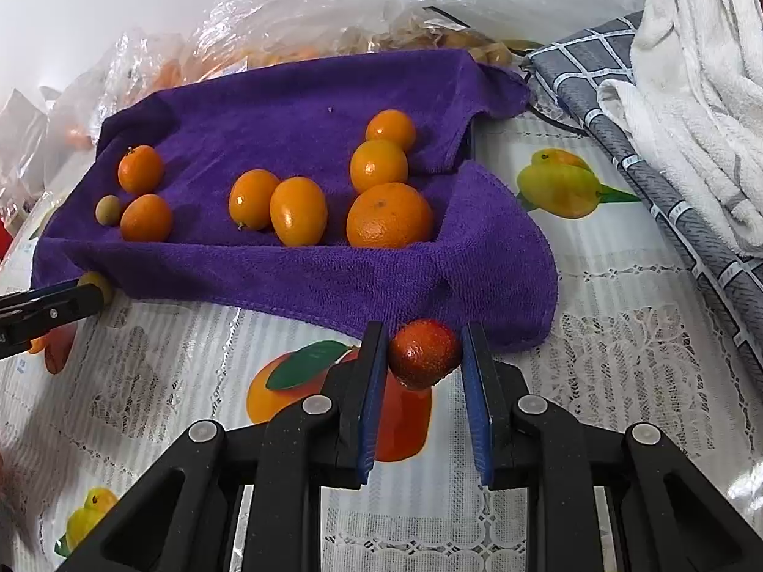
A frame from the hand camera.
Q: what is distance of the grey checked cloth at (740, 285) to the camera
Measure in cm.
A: approximately 12.7 cm
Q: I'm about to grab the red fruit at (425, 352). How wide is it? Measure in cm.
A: approximately 2.2 cm
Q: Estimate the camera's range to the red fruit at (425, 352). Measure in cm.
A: approximately 10.4 cm
